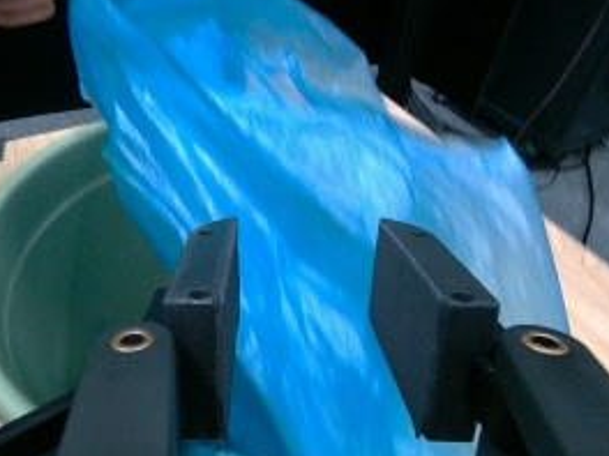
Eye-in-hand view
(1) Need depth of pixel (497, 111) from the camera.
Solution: ~170 centimetres
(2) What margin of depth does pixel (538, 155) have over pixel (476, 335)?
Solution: ~165 centimetres
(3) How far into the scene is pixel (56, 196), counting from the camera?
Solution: ~24 centimetres
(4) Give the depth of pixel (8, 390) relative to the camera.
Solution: ~15 centimetres
